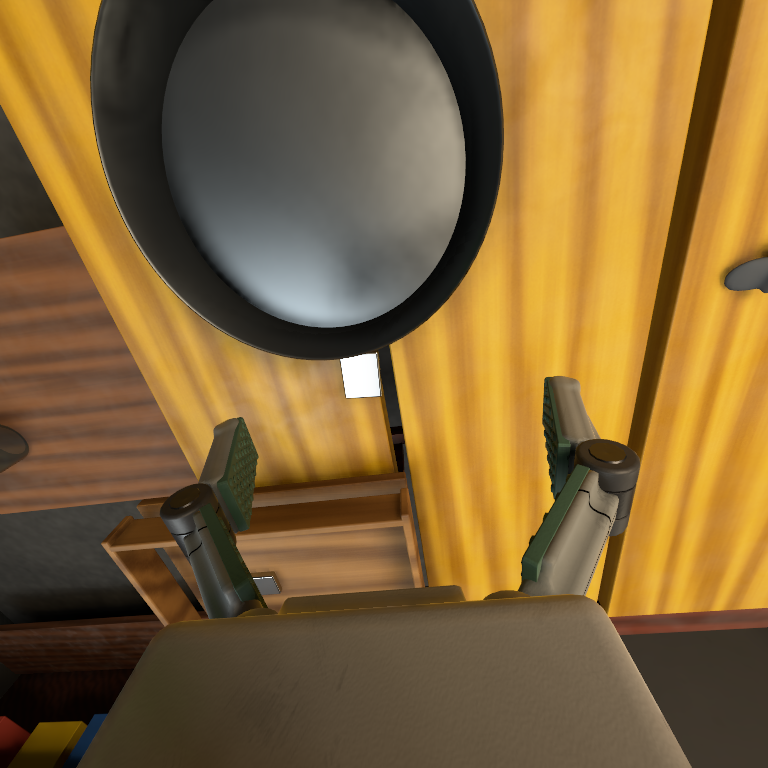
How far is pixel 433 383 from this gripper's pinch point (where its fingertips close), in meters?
0.15

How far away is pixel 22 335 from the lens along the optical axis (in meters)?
0.51

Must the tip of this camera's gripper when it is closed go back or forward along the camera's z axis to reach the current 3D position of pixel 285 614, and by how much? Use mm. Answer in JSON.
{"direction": "back", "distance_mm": 100}

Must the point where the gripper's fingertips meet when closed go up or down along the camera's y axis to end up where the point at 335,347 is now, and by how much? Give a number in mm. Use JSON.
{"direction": "up", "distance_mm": 45}

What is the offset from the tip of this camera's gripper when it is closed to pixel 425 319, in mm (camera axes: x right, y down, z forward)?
(26, -62, 76)

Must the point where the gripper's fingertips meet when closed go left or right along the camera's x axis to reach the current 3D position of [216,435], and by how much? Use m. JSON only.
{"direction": "left", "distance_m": 0.078}

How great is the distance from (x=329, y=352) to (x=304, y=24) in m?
0.20

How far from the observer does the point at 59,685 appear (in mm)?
1578

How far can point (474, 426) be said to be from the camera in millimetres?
325

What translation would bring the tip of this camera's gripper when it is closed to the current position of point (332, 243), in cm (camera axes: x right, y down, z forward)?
(-4.3, -12.4, 9.4)

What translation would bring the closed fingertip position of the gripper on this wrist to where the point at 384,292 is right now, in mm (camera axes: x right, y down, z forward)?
(-3, -91, 109)

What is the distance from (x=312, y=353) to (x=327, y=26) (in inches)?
7.89

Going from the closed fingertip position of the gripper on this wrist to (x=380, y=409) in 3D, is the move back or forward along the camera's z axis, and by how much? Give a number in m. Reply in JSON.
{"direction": "forward", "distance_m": 0.162}

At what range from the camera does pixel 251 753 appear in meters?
0.04

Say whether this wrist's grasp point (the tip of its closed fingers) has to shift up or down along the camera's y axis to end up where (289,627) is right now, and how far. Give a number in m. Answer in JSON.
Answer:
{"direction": "down", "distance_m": 0.023}

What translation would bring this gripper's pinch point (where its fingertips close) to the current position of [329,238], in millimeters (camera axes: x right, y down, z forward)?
(-45, -127, 92)

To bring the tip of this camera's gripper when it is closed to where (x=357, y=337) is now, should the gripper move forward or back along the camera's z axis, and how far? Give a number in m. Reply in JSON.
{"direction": "forward", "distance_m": 0.104}

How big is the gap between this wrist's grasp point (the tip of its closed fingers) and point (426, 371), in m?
0.15

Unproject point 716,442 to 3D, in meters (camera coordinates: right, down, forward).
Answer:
(0.327, 0.058, 0.324)

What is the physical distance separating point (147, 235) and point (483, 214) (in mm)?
224
